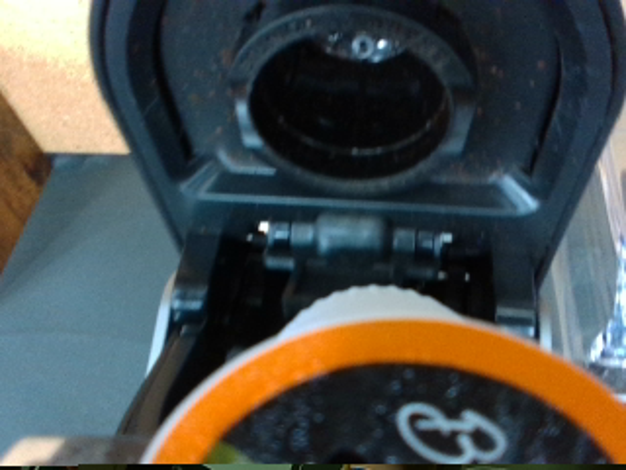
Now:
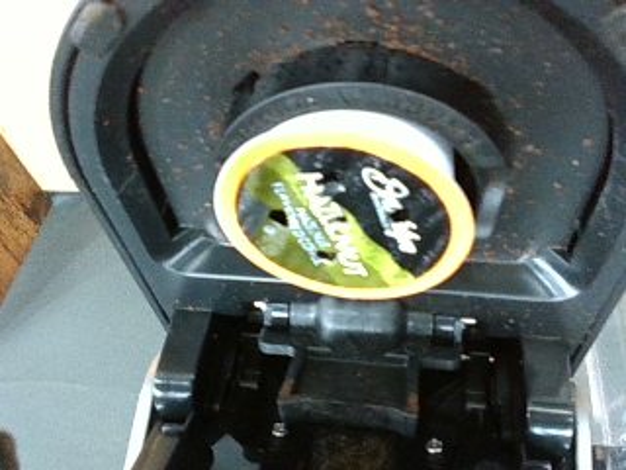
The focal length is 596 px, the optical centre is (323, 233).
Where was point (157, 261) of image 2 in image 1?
[175, 182]
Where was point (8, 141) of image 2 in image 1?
[10, 102]
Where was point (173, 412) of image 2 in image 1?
[189, 318]
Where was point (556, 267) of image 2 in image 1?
[520, 183]
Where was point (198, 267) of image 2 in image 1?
[210, 188]
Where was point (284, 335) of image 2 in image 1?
[286, 251]
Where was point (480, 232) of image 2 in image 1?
[454, 146]
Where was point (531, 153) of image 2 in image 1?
[495, 75]
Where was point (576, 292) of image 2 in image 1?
[537, 206]
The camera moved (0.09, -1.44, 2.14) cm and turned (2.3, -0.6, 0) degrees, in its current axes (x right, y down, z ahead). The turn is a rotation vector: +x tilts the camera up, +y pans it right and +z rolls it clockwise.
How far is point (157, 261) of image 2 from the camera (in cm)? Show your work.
In image 1: (175, 182)
Lens distortion: small
With the camera's turn undone = (175, 182) rotated by (-2.3, 0.6, 0) degrees = (182, 206)
Disparity in y = 206 - 261 = -55 px
Pixels from centre = 206 - 233 = -27 px
Depth = (focal length · move down - pixels from centre · move ahead) / disparity = (596 · (-1.44) - (-27) · 2.14) / (-55) = (-858.24 - (-57.78)) / (-55) = -800.46 / (-55) = 14.6 cm
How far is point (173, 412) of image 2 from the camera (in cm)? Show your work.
In image 1: (189, 318)
Lens distortion: small
With the camera's turn undone = (189, 318) rotated by (-2.3, 0.6, 0) degrees = (195, 342)
Disparity in y = 342 - 412 = -70 px
Pixels from centre = 342 - 233 = 109 px
Depth = (focal length · move down - pixels from centre · move ahead) / disparity = (596 · (-1.44) - 109 · 2.14) / (-70) = (-858.24 - 233.26) / (-70) = -1091.5 / (-70) = 15.6 cm
